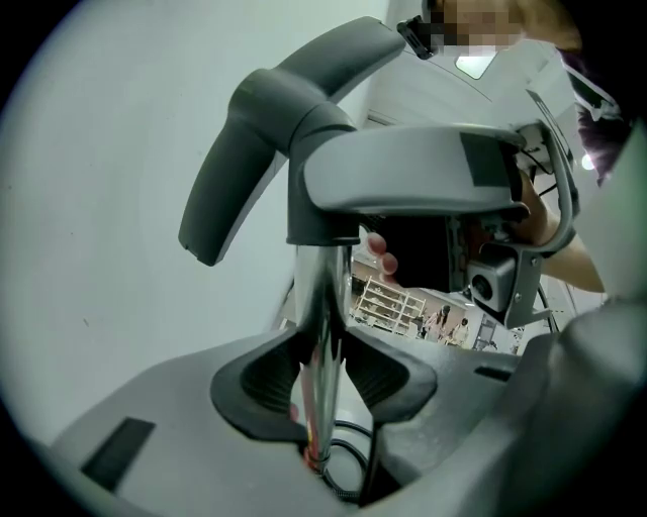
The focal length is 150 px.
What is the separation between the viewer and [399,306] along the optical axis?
5.798m

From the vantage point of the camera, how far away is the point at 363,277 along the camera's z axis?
6032 mm

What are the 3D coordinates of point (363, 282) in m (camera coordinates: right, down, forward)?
(1.602, 1.009, 6.020)

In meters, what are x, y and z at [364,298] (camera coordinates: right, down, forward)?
(1.625, 1.649, 5.888)

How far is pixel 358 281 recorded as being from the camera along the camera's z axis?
19.829ft

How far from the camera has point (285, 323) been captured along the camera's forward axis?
1131mm

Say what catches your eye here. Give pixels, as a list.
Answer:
- grey curved handle [274, 132]
- chrome wand [321, 334]

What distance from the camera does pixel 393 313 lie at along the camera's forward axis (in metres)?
5.759

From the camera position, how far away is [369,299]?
5.881m

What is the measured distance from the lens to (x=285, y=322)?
1.130 meters

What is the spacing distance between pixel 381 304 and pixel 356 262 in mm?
2025

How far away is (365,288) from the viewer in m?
5.929
